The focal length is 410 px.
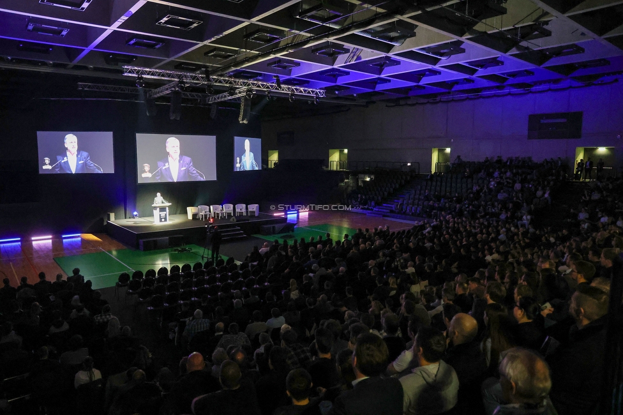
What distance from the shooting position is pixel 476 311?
3908 mm

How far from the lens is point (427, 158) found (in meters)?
25.8

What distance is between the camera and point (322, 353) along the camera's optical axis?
389cm

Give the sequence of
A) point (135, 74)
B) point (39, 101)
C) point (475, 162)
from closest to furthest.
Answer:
point (135, 74), point (39, 101), point (475, 162)

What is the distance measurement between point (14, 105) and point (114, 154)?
13.0ft

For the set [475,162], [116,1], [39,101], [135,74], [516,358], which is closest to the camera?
[516,358]

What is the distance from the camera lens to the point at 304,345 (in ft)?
15.4

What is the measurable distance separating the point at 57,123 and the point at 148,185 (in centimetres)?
434

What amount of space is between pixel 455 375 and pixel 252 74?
624 inches

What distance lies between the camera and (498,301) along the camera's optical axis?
14.1 feet

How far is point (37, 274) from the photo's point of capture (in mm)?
11625

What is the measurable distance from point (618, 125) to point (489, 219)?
27.3ft

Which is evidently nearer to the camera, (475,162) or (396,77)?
(396,77)

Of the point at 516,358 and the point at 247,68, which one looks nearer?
the point at 516,358

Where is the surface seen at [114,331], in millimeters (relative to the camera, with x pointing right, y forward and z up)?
(-2768, 5699, -1736)

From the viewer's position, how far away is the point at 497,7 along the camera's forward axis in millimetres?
9438

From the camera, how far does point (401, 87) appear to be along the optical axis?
20.0 meters

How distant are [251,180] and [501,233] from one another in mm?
14484

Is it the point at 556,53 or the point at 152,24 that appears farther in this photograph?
the point at 556,53

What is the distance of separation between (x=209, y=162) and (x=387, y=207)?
10.4 m

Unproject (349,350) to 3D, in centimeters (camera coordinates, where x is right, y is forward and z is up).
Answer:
(28, 296, -105)

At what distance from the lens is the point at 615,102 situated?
1866cm

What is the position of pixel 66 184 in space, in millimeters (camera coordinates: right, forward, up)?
(-10492, 17375, 999)
